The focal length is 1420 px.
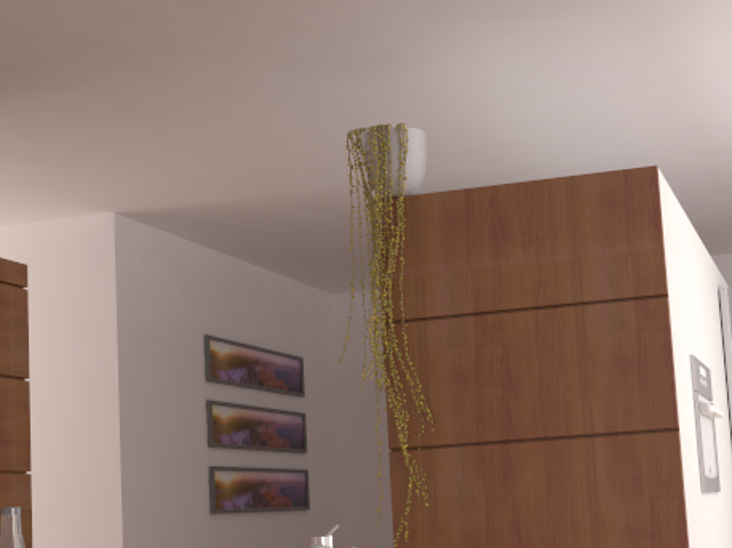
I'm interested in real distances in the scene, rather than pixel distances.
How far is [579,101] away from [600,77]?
0.29 metres

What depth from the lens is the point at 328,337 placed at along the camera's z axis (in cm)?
945

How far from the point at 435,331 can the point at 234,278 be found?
3.78 m

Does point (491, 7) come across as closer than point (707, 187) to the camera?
Yes

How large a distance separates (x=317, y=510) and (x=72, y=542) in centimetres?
253

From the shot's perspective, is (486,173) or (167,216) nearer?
(486,173)

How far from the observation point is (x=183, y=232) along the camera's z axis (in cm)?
734

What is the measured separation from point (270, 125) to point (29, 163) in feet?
3.56

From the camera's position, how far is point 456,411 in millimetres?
4354

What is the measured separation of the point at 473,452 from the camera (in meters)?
4.32

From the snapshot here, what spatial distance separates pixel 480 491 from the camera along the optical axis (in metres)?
4.29

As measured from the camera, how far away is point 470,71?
16.1 feet

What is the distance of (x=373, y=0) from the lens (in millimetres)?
4194

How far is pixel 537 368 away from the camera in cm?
429

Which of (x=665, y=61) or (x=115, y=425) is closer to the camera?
(x=665, y=61)

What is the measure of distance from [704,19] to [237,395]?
417cm

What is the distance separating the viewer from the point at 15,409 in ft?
16.9

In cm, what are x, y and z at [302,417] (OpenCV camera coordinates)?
(-39, 89, 882)

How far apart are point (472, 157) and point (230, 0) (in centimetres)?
213

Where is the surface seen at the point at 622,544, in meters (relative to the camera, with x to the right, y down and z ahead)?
(0.76, 0.80, 4.13)

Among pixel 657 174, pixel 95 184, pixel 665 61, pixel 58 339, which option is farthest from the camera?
pixel 58 339

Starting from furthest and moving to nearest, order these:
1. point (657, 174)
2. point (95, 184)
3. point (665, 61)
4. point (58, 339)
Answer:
point (58, 339)
point (95, 184)
point (665, 61)
point (657, 174)

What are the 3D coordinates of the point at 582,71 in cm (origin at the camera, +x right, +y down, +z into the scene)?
(76, -71, 495)
